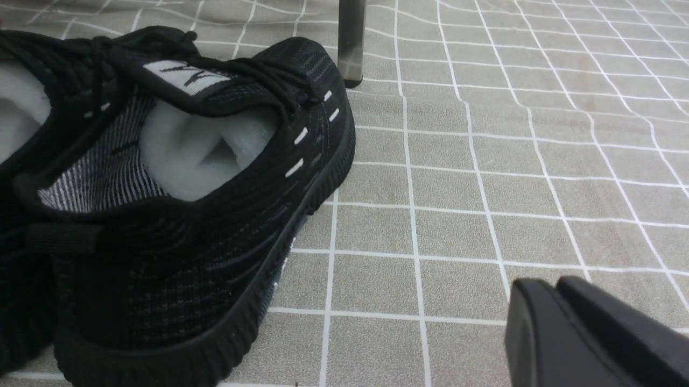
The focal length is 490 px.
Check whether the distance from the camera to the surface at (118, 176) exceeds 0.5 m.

No

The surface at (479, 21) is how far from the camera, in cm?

~49.8 cm

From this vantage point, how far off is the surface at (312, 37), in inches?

~17.6 in

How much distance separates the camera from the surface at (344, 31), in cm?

~37.2 cm

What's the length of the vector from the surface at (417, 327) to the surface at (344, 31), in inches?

~9.3 in

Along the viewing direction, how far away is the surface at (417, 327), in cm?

~24.1 cm

